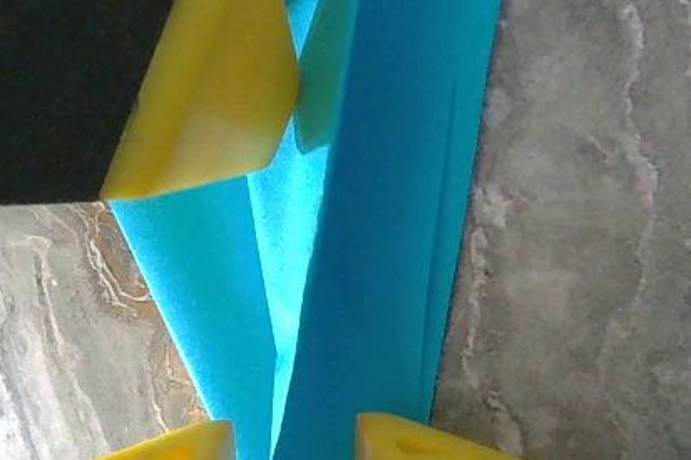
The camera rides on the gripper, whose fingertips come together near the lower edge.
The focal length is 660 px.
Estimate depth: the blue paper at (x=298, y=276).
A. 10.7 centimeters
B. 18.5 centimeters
A.
